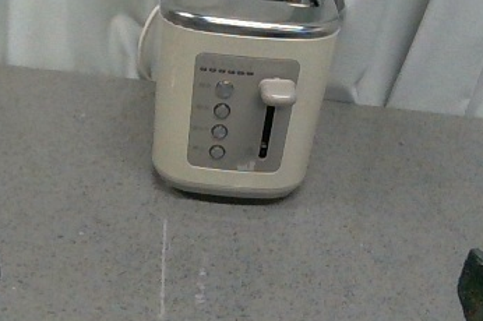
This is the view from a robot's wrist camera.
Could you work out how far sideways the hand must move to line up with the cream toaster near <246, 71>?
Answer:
right 51 mm
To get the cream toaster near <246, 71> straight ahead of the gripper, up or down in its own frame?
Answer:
down
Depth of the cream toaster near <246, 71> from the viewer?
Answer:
449 mm
